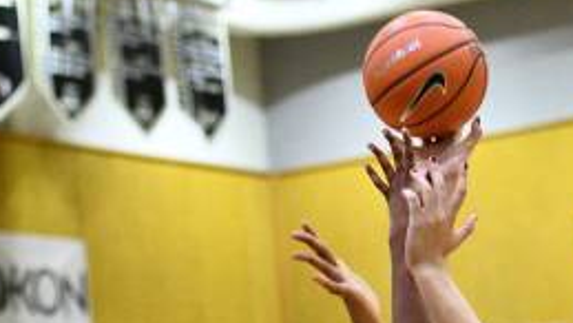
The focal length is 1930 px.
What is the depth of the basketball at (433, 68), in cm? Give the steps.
Endpoints: (426, 10), (426, 143)
Physical size ≈ 31.2 cm
Size in the image = 143 − 10 = 133 px
Depth = focal length × physical size ÷ size in the image = 1930 × 31.2 ÷ 133 = 452.8 cm
